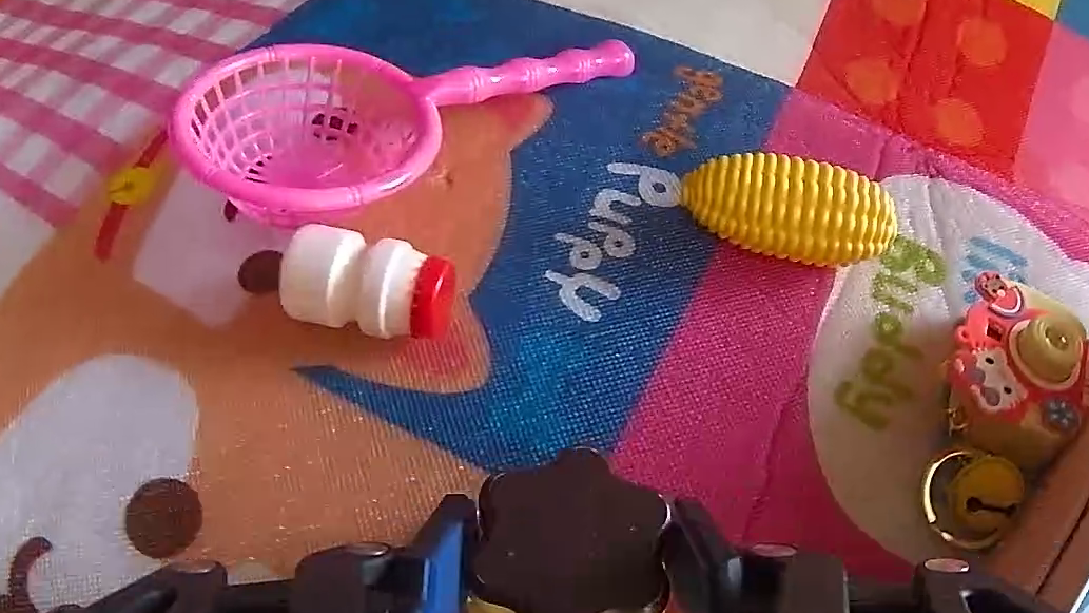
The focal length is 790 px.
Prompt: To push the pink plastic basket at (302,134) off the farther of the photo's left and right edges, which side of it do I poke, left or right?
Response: left

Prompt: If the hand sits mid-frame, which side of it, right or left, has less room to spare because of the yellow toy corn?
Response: right

